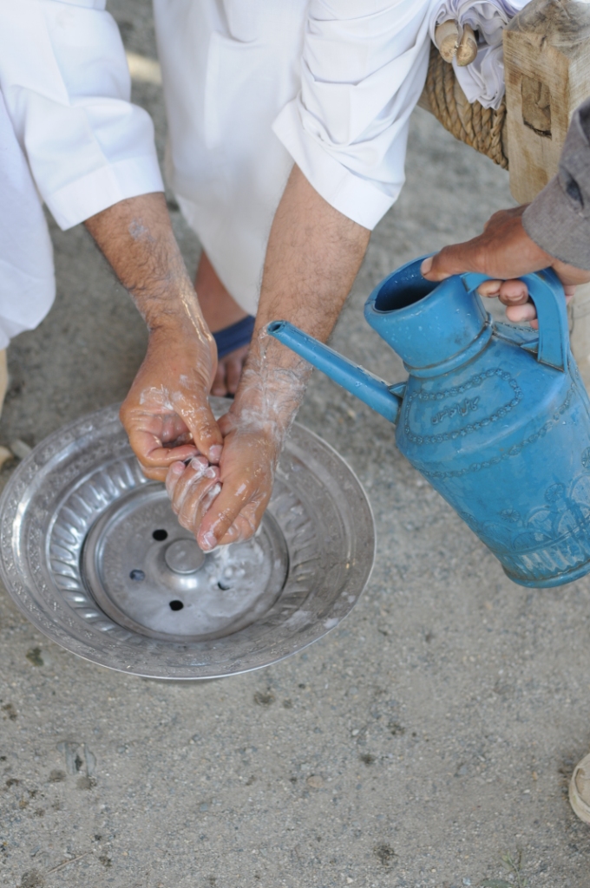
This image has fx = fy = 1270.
Operator: Compute the depth of the surface at (x=543, y=5) in camera coordinates. Round it.
Robot: around 1.2 m
Operator: Based on this photo, what's the distance between the surface at (x=543, y=5) and the jug spout at (x=339, y=368)? Round it.
Robot: around 0.4 m
Operator: How much distance separates the camera from the jug handle at (x=545, y=313)? Round it.
Robot: around 1.1 m
Operator: In the actual world, the rope coil at (x=465, y=112) is how far from the jug handle at (x=545, y=313)? Round it.
Robot: around 0.3 m
